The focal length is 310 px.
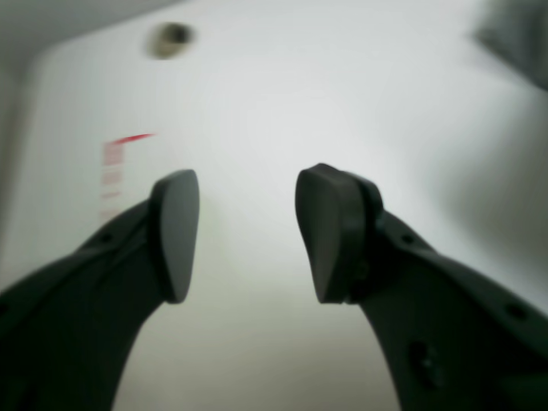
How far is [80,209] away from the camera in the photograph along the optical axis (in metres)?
0.348

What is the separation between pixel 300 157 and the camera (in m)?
0.304

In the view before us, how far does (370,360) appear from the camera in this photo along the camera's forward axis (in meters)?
0.218

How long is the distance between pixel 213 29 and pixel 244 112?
0.583ft

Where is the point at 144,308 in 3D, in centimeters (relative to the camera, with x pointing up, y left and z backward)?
(-2.9, 3.7, -8.6)

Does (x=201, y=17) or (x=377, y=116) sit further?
(x=201, y=17)

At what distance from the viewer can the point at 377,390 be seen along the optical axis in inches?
8.24

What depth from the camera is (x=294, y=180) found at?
0.294 m

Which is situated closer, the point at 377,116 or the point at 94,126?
the point at 377,116

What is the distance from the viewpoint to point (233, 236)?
0.285 m

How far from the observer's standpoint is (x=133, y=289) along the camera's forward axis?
0.266 feet

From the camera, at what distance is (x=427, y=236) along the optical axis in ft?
0.798

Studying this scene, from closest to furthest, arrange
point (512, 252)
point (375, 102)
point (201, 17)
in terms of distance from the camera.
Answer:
point (512, 252) < point (375, 102) < point (201, 17)

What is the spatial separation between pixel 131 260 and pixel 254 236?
0.665 feet

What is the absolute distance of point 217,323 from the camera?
0.837 ft

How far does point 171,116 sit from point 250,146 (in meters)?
0.126

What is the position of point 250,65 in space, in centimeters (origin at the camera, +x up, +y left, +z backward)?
(17.1, 2.9, -38.1)

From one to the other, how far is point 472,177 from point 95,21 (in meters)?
0.597

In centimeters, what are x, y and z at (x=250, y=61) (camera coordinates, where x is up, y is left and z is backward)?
(17.8, 3.0, -38.5)

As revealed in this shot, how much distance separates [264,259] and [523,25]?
1.058 feet

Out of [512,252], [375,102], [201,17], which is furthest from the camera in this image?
[201,17]

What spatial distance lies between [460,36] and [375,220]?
0.326 metres

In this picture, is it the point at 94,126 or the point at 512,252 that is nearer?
the point at 512,252
